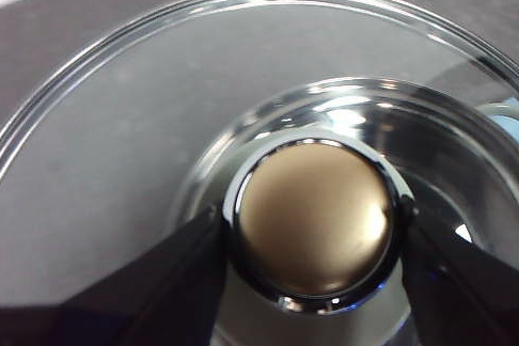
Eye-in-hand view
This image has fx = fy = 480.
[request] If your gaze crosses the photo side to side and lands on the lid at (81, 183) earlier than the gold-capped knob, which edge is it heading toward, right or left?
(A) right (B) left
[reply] A
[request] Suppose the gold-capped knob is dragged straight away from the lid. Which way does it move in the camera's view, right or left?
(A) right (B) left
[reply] A
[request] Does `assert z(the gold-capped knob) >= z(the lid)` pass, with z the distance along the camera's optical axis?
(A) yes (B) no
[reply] B
